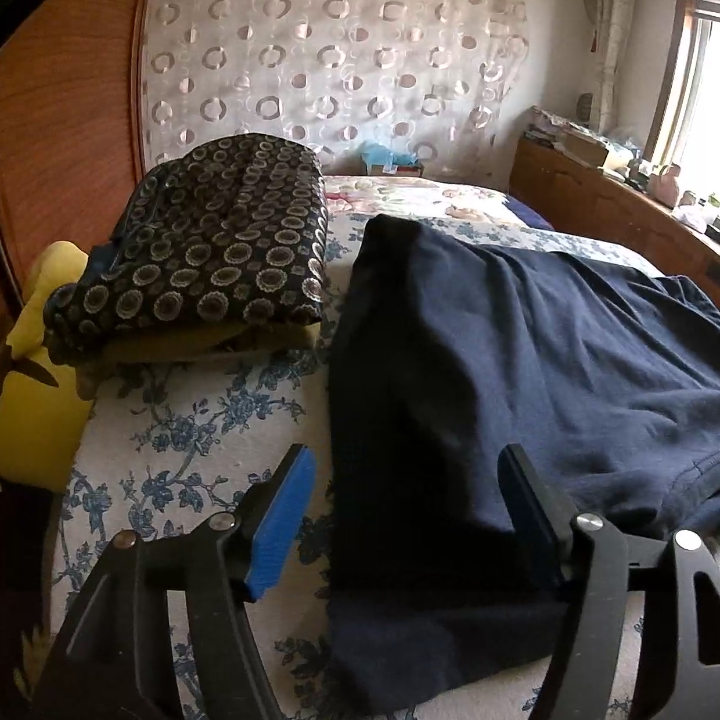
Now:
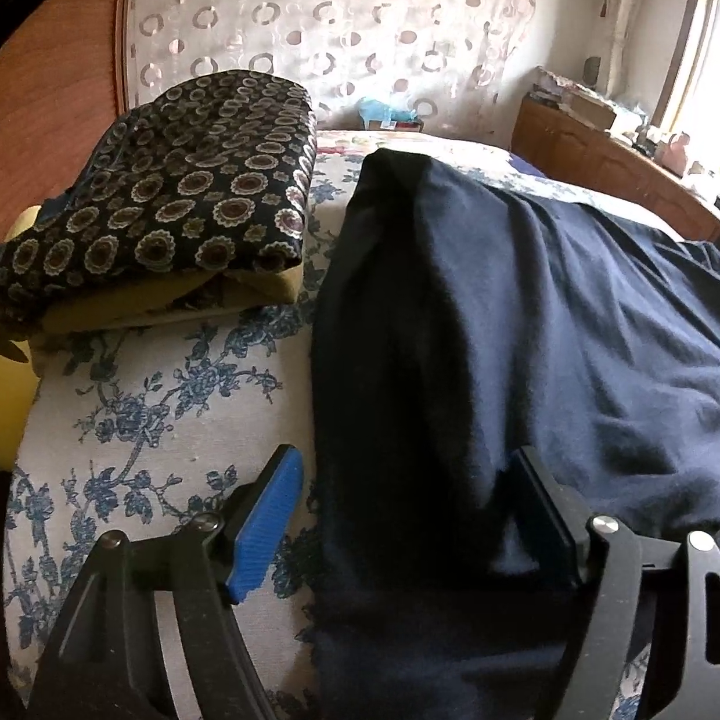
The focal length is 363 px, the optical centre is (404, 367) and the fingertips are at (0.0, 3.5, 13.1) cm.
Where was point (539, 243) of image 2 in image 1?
[512, 294]
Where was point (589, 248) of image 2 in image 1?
[558, 295]
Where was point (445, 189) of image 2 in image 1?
[432, 253]
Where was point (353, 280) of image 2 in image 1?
[359, 330]
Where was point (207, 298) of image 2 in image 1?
[243, 342]
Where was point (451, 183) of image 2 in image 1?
[438, 247]
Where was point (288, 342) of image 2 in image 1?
[309, 379]
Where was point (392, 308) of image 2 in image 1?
[390, 354]
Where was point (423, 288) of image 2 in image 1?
[411, 335]
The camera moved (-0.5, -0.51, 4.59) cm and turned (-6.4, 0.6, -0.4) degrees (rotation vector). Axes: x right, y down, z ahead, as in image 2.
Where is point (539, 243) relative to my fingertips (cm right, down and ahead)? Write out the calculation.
In image 1: (512, 294)
Lens distortion: too large to triangulate
Depth by eye ≈ 17.6 cm
Right of the camera ≈ 7.2 cm
Down from the camera ≈ -6.6 cm
From the fingertips = (right, down, depth) − fingertips = (7.2, -6.6, 17.6) − (0.0, 3.5, 13.1) = (7.2, -10.1, 4.5) cm
Would closing now pinch that exact spot? no
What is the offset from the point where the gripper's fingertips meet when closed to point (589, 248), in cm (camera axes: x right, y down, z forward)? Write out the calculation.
In image 1: (558, 295)
Lens distortion: too large to triangulate
Depth by eye ≈ 21.9 cm
Right of the camera ≈ 12.8 cm
Down from the camera ≈ -8.3 cm
From the fingertips = (right, down, depth) − fingertips = (12.8, -8.3, 21.9) − (0.0, 3.5, 13.1) = (12.8, -11.8, 8.8) cm
Would closing now pinch that exact spot? no
